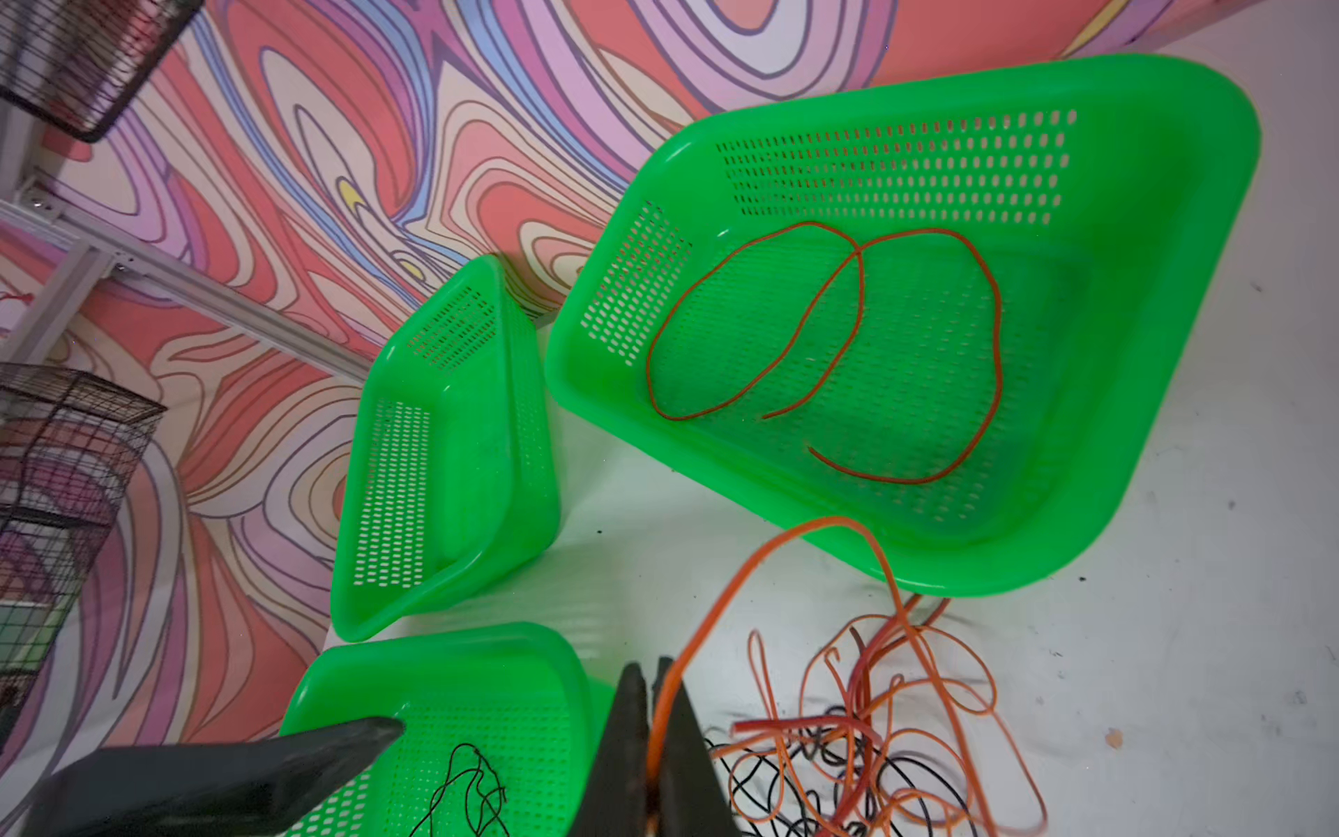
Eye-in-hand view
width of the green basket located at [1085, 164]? 37.1 cm.
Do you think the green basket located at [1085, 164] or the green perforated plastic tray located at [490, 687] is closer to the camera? The green basket.
